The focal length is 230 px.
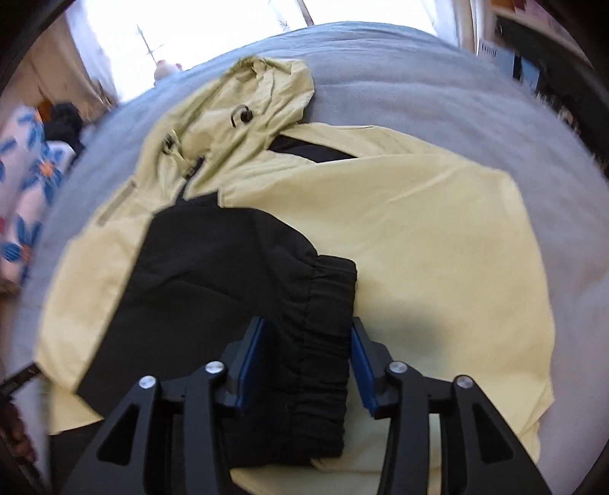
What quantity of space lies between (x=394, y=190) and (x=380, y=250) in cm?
5.1

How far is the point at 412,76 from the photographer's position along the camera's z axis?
259 mm

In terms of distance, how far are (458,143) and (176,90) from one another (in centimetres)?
68.6

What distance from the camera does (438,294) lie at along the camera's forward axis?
11.7 cm

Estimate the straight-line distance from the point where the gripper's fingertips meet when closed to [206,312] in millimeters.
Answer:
63

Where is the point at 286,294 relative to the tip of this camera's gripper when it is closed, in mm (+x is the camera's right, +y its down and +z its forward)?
(-12, -18, 1)

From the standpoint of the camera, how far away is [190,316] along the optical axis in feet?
0.44

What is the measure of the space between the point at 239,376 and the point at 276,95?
288 millimetres

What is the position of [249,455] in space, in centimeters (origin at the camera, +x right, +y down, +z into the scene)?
(-3.0, 10.3, 8.9)

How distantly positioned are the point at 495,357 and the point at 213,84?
0.50 m

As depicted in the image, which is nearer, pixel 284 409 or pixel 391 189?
pixel 284 409

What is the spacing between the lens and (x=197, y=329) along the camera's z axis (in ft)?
0.43

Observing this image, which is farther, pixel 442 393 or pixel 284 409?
pixel 284 409

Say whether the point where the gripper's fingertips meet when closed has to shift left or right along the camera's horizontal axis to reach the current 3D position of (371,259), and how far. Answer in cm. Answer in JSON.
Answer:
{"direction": "right", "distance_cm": 4.0}

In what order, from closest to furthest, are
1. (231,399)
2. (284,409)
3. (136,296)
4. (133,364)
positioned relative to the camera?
(231,399)
(284,409)
(133,364)
(136,296)

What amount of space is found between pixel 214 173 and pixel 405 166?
0.583 feet

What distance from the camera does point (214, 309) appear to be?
13.3 centimetres

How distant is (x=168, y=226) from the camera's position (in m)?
0.17

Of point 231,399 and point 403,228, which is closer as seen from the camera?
point 231,399

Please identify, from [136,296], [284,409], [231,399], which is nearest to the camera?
[231,399]

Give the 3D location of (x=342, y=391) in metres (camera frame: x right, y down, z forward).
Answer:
(0.019, 0.068, 0.107)

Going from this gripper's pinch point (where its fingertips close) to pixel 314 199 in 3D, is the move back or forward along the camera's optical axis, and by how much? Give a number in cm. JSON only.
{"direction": "forward", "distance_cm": 4.0}

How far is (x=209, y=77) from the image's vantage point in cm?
40.9

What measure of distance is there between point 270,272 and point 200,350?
0.07m

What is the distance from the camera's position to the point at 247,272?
140mm

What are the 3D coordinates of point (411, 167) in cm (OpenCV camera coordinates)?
(8.6, -7.6, 16.5)

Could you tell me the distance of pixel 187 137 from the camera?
0.805ft
